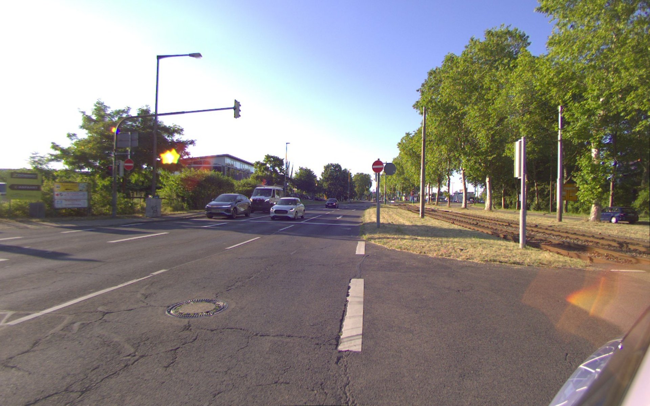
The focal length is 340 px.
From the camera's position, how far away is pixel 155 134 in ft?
70.5

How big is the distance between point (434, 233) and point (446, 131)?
3612 centimetres

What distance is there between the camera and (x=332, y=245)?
35.0 feet

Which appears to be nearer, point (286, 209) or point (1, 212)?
point (1, 212)

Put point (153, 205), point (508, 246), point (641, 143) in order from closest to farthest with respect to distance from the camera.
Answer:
point (508, 246)
point (153, 205)
point (641, 143)

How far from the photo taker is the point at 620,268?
737cm

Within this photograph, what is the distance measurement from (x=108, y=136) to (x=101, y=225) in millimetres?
9663

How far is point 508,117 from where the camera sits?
3166cm

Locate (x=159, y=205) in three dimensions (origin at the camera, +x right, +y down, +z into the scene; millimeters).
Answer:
(-12034, 486, 25171)

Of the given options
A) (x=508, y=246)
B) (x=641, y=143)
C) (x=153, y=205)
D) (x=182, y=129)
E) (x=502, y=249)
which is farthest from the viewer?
(x=641, y=143)

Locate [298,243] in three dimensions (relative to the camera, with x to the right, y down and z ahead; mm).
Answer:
(-707, 1383, 10893)

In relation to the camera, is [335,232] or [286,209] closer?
[335,232]

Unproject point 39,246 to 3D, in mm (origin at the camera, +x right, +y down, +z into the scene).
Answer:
(-7579, 1233, 9063)

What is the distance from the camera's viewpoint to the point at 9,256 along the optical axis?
7.58 metres

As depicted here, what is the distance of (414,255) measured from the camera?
8.71 m

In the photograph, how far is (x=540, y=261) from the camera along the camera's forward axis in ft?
26.1

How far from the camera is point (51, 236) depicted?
11.2m

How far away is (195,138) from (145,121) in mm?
3403

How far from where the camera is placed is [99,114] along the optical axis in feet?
73.8

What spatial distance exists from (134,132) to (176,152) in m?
2.80

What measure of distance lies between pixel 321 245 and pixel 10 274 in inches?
279

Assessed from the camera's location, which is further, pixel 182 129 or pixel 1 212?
pixel 182 129

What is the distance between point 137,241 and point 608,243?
16788mm
